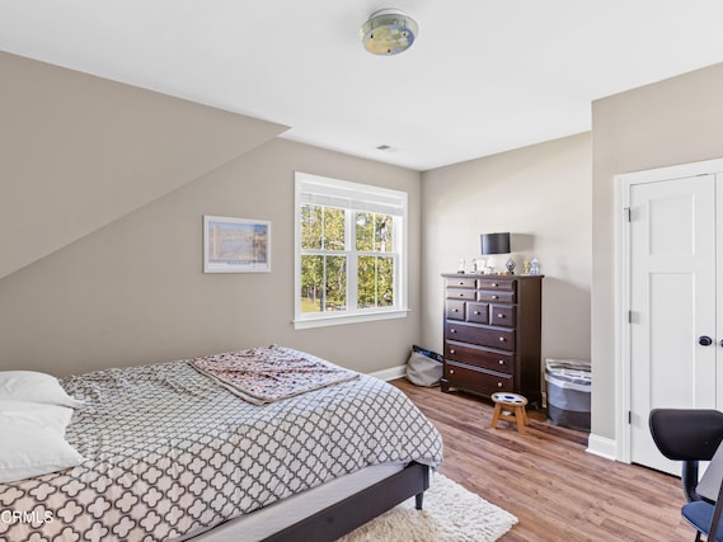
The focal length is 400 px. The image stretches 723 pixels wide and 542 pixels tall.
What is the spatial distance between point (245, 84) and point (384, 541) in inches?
111

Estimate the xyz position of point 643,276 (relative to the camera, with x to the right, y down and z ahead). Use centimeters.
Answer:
(189, 3, 275)

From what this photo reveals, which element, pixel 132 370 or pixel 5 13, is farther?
pixel 132 370

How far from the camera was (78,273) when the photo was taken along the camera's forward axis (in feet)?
8.90

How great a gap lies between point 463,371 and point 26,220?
3.78m

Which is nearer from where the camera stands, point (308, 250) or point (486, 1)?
point (486, 1)

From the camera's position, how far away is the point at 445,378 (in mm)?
4302

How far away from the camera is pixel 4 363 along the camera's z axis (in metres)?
2.47

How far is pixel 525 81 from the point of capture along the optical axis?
2664 millimetres

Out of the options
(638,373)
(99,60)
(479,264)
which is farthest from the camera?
(479,264)

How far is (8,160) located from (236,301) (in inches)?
72.4

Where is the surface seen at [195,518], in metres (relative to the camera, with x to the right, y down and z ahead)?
(-0.62, 0.92, 1.45)

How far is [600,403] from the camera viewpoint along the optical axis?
2.97 meters

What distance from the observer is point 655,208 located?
2.71 m

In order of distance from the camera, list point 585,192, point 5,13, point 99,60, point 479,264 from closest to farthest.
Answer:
point 5,13, point 99,60, point 585,192, point 479,264

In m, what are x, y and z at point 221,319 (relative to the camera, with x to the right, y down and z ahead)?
(-1.22, 0.42, 3.41)

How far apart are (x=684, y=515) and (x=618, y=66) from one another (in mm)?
2385

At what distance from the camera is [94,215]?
8.07 ft

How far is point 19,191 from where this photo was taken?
2.22 m

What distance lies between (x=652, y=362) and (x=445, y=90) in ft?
7.55

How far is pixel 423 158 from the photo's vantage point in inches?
176

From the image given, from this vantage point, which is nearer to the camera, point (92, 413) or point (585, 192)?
point (92, 413)

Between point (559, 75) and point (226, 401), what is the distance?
2808mm
